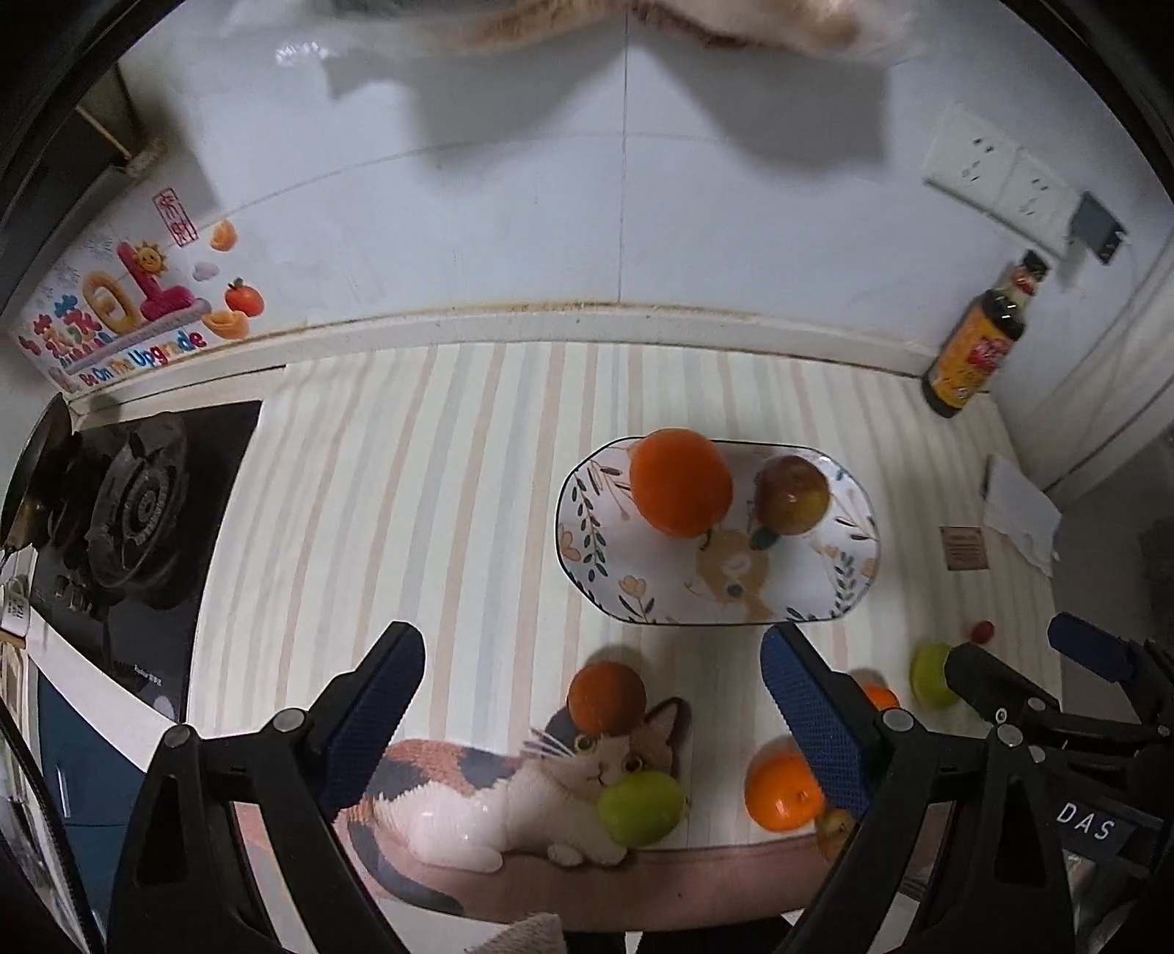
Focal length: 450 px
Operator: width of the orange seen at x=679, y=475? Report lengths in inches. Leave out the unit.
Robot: 2.9
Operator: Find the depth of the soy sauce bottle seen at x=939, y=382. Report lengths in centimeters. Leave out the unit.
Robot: 39.6
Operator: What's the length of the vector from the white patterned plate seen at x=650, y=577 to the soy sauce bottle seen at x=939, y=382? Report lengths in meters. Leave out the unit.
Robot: 0.414
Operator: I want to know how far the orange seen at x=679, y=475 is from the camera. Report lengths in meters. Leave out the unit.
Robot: 0.308
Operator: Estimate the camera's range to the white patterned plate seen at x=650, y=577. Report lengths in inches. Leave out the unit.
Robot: 13.5
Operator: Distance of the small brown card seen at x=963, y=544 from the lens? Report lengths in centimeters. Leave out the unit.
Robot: 35.2
